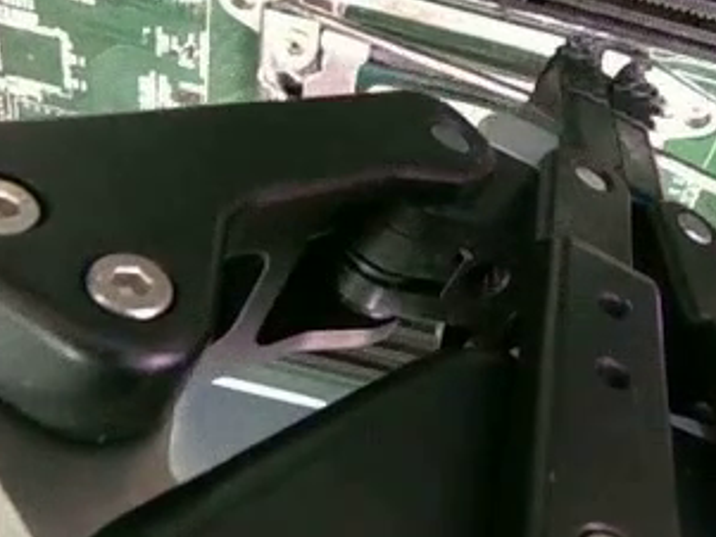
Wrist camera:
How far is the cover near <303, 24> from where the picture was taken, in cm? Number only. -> 18.3
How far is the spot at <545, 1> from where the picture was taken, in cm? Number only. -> 16.9
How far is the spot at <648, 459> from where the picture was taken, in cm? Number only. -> 7.2
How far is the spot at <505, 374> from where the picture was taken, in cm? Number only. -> 8.6
